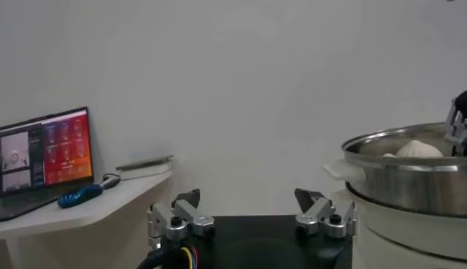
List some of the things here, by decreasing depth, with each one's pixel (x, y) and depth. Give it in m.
laptop: [44, 158]; 0.745 m
blue handheld scanner: [90, 191]; 0.520 m
white steamed bun: [414, 148]; 0.449 m
metal steamer pot: [427, 186]; 0.283 m

